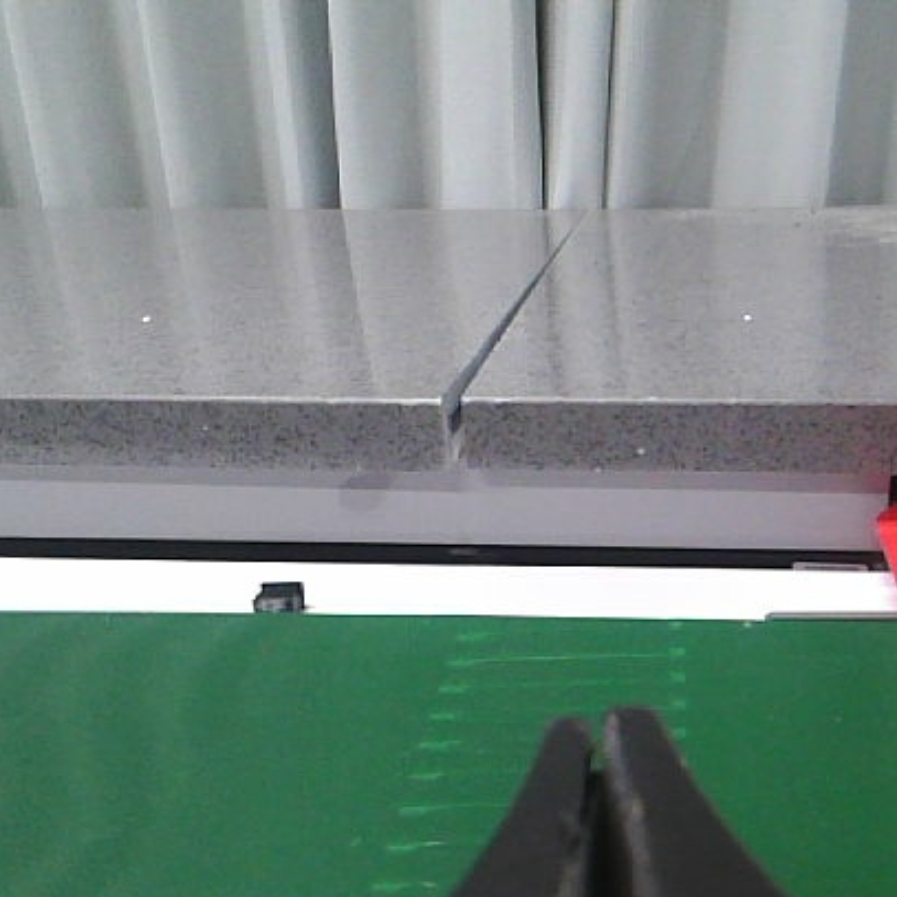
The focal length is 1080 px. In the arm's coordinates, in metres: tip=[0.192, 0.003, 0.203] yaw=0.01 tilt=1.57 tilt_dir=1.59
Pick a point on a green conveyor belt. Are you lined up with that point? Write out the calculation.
Green conveyor belt: pixel (148, 770)
Going straight down, the gripper lands: below the image
Error right in the image ≈ -0.134 m
Error up in the image ≈ 0.168 m
Image right, in the arm's axes = (cos(yaw), sin(yaw)) = (cos(0.01), sin(0.01)) = (1.000, 0.010)
Image up, in the arm's axes = (-sin(yaw), cos(yaw)) = (-0.010, 1.000)
Move = error right × image right + error up × image up = -0.134 × (1.000, 0.010) + 0.168 × (-0.010, 1.000) = (-0.136, 0.167) m
New position = tip + move = (0.192, 0.003) + (-0.136, 0.167) = (0.056, 0.170) m
Length of the move = √((-0.136)² + 0.167²) = 0.215 m
Lined up (within 0.02 m)? 0.215 ≥ 0.02, so no
